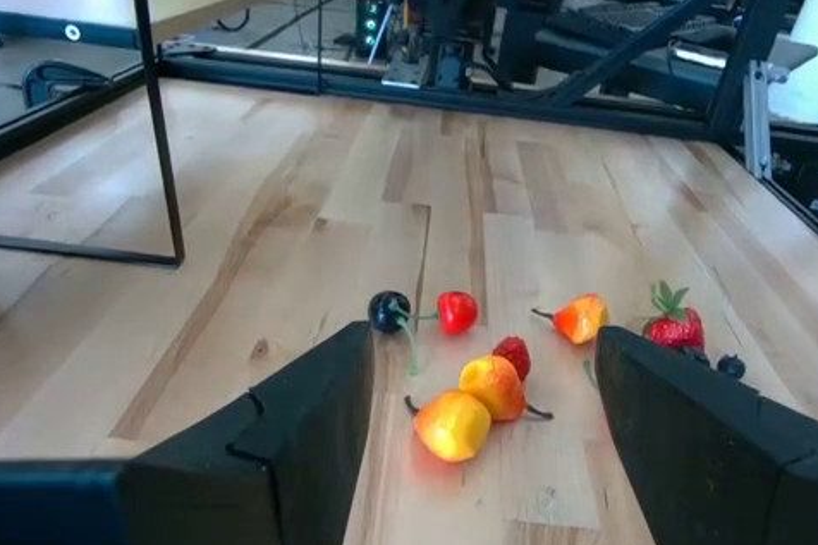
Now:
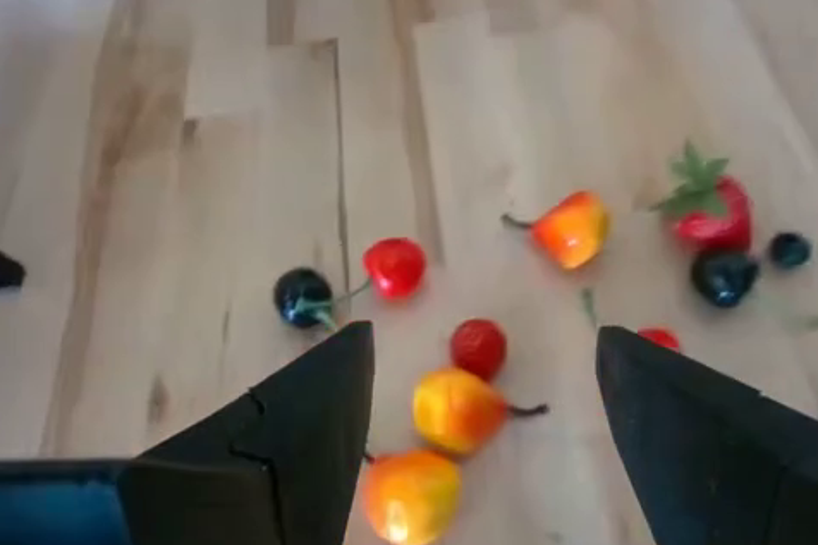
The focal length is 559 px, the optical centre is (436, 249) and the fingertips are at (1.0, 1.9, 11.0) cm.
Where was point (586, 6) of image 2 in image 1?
[599, 230]
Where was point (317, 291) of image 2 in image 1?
[403, 301]
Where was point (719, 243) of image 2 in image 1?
[682, 341]
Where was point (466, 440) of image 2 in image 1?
[499, 402]
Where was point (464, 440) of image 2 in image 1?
[498, 401]
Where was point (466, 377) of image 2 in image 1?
[506, 357]
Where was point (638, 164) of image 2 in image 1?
[628, 308]
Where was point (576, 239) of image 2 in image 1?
[585, 320]
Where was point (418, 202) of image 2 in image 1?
[474, 290]
